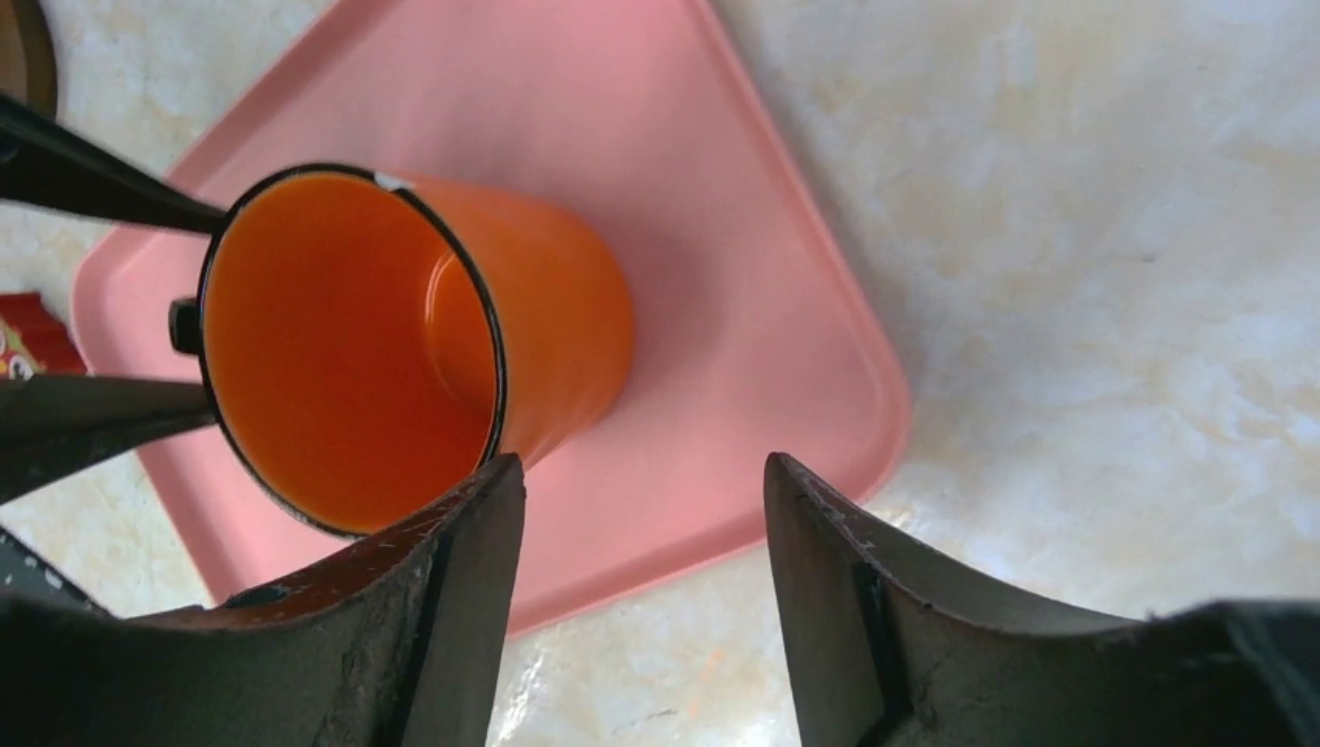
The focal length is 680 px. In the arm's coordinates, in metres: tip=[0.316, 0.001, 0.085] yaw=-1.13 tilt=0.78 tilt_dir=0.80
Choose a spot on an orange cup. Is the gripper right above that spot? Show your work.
Orange cup: at (405, 326)
Going straight down, the gripper lands at: (718, 412)
Gap right in the picture ≈ -0.104 m
Gap up in the picture ≈ 0.025 m
Picture right, in the arm's axes = (cos(yaw), sin(yaw)) = (cos(-1.13), sin(-1.13)) = (0.427, -0.904)
Picture up, in the arm's axes = (-sin(yaw), cos(yaw)) = (0.904, 0.427)
Move = gap right · picture right + gap up · picture up = -0.104 · (0.427, -0.904) + 0.025 · (0.904, 0.427) = (-0.022, 0.105) m
Goal = tip + move = (0.316, 0.001) + (-0.022, 0.105) = (0.294, 0.106) m
Length of the move = √((-0.022)² + 0.105²) = 0.107 m
Lined up (within 0.02 m)? 0.107 ≥ 0.02, so no
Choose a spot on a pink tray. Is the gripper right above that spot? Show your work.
Pink tray: at (579, 101)
Going straight down, the gripper lands at: (718, 412)
Gap right in the picture ≈ -0.046 m
Gap up in the picture ≈ 0.097 m
Picture right, in the arm's axes = (cos(yaw), sin(yaw)) = (cos(-1.13), sin(-1.13)) = (0.427, -0.904)
Picture up, in the arm's axes = (-sin(yaw), cos(yaw)) = (0.904, 0.427)
Move = gap right · picture right + gap up · picture up = -0.046 · (0.427, -0.904) + 0.097 · (0.904, 0.427) = (0.068, 0.083) m
Goal = tip + move = (0.316, 0.001) + (0.068, 0.083) = (0.384, 0.084) m
Length of the move = √(0.068² + 0.083²) = 0.107 m
Lined up (within 0.02 m)? 0.107 ≥ 0.02, so no
